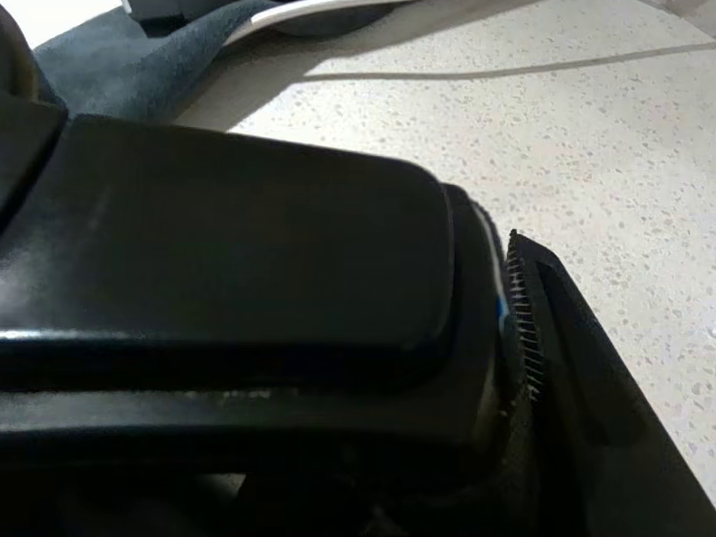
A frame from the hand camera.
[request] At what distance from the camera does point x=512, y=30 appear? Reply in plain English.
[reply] Seen from the camera, point x=512, y=30 lies at a depth of 39.5 centimetres.
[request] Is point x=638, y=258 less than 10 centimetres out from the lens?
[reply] No.
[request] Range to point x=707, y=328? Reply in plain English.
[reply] The scene depth at point x=707, y=328 is 25.3 centimetres.
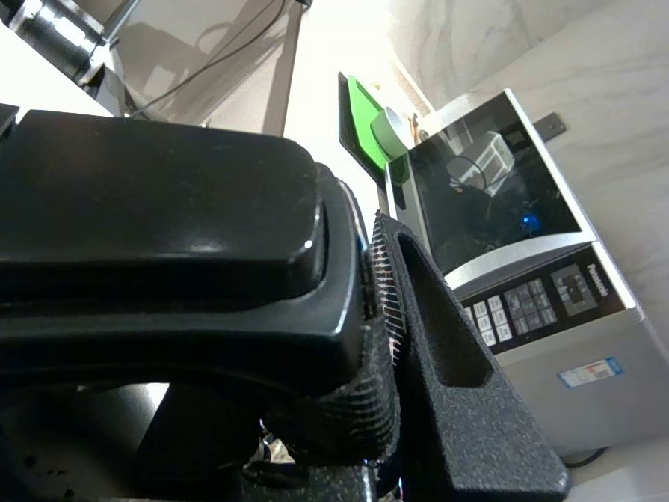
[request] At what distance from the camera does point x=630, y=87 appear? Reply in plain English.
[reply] Seen from the camera, point x=630, y=87 lies at a depth of 120.7 centimetres.
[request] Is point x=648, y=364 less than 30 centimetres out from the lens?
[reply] No.
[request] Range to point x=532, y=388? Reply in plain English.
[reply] The scene depth at point x=532, y=388 is 63.8 centimetres.
